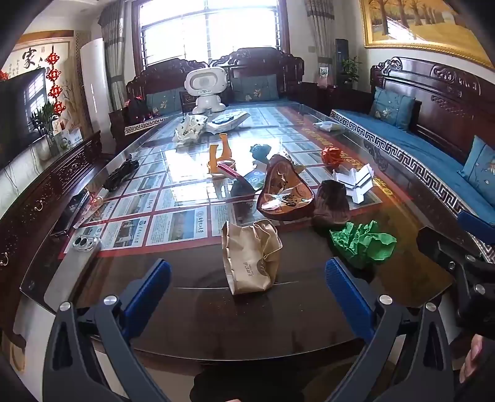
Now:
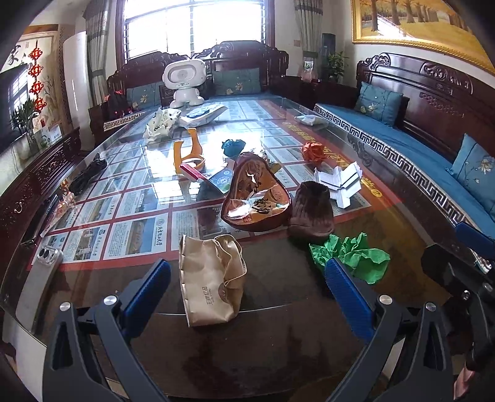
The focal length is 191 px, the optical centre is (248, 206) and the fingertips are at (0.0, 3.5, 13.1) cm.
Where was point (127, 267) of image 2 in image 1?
[171, 251]
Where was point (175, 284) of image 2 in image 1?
[217, 263]
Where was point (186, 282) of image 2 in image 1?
[231, 257]
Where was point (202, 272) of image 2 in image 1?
[242, 251]
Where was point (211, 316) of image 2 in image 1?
[251, 285]
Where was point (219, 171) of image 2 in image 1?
[250, 172]
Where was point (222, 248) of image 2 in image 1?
[262, 228]
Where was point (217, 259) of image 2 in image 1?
[255, 241]
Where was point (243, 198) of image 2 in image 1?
[274, 193]
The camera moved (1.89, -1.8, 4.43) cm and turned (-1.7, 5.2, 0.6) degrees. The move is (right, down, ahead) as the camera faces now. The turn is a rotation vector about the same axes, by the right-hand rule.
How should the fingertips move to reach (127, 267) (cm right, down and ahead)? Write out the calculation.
Same point in image 1: (171, 251)
Lens distortion: too large to triangulate
Depth by eye ≈ 18.5 cm
Right of the camera ≈ -14.4 cm
Down from the camera ≈ 7.3 cm
Offset = (right, down, depth) − fingertips = (-14.4, 7.3, 18.5) − (0.0, 3.5, 13.1) = (-14.4, 3.8, 5.4) cm
Between the fingers? no
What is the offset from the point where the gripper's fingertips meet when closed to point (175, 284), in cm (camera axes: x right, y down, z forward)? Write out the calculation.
Same point in image 1: (217, 263)
Lens distortion: too large to triangulate
Depth by eye ≈ 17.6 cm
Right of the camera ≈ -7.6 cm
Down from the camera ≈ 8.2 cm
Offset = (right, down, depth) − fingertips = (-7.6, 8.2, 17.6) − (0.0, 3.5, 13.1) = (-7.6, 4.7, 4.5) cm
Between the fingers? no
